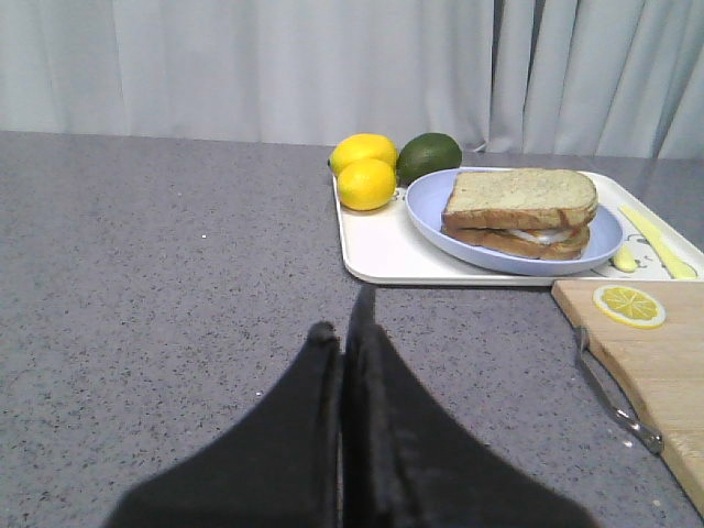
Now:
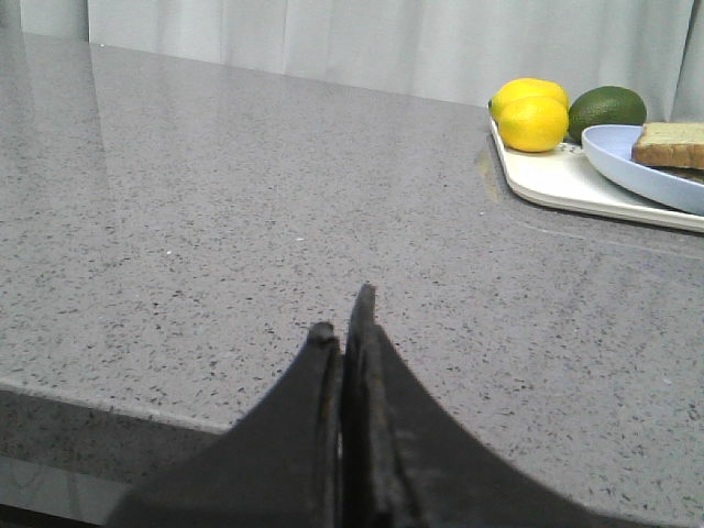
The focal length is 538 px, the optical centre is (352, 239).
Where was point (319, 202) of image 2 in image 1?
[171, 329]
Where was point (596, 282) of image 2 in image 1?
hidden
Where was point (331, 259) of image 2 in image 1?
[184, 406]
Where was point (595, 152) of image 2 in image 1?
[413, 218]
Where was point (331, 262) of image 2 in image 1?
[184, 410]
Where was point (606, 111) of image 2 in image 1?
[427, 160]
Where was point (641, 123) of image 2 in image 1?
[458, 167]
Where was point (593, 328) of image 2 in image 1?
hidden
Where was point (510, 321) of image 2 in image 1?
hidden
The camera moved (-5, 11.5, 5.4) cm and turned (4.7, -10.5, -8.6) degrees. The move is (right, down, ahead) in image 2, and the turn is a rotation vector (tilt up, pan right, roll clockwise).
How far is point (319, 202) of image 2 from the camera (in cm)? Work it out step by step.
In image 1: (171, 329)
Lens distortion: small
Without the rotation = (171, 329) rotated by (-4.7, 10.5, 8.6) degrees = (259, 350)
Shift in y = 350 - 202 = 148 px
Pixels from centre = 350 - 239 = 111 px
Depth = (focal length * move down - pixels from centre * move ahead) / shift = (538 * 11.5 - 111 * 5.4) / 148 = (6187 - 599.4) / 148 = 5587.6 / 148 = 37.8 cm
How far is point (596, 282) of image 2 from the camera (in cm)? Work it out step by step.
In image 1: hidden, so can't triangulate
Depth by eye ~ 32.3 cm
